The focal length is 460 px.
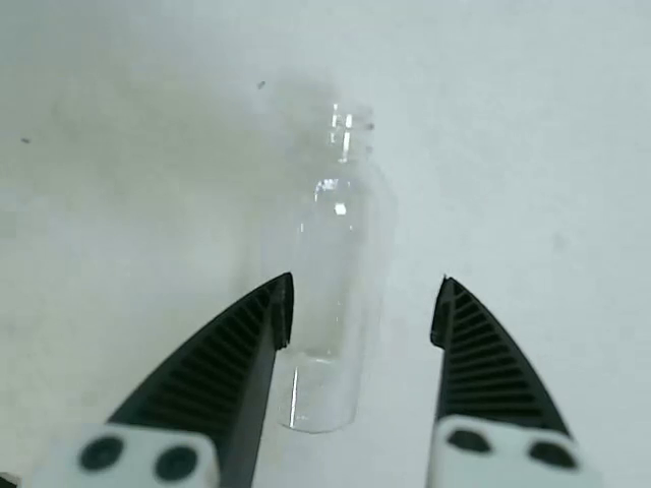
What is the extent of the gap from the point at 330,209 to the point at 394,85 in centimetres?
4.8

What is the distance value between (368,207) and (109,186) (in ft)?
0.302

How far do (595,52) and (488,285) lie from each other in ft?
0.292

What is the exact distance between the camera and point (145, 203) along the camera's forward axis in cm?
16.4

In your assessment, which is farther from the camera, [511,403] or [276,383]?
[276,383]

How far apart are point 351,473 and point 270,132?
0.160 m

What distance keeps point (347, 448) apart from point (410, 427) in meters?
0.031

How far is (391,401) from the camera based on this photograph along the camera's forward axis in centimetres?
20.1

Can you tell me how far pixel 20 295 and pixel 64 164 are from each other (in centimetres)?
5.7

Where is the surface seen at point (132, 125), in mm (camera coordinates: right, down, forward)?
(-67, -40, 154)

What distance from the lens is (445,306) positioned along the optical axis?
0.391 feet

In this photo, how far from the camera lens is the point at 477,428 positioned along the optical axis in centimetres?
7.7

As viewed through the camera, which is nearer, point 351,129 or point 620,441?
point 351,129

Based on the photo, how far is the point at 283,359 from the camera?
19.1 centimetres

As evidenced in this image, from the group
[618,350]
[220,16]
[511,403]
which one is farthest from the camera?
[618,350]

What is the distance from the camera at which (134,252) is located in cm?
17.1

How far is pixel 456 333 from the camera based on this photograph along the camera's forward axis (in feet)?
0.354

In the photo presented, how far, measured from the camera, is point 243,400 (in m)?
0.093

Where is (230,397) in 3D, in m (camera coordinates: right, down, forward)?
(-0.021, 0.031, 0.092)

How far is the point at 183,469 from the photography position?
7.1 centimetres

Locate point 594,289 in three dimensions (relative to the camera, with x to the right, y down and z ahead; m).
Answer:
(0.105, 0.018, 0.186)

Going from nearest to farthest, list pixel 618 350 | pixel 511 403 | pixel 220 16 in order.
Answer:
1. pixel 511 403
2. pixel 220 16
3. pixel 618 350

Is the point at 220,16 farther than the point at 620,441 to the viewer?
No
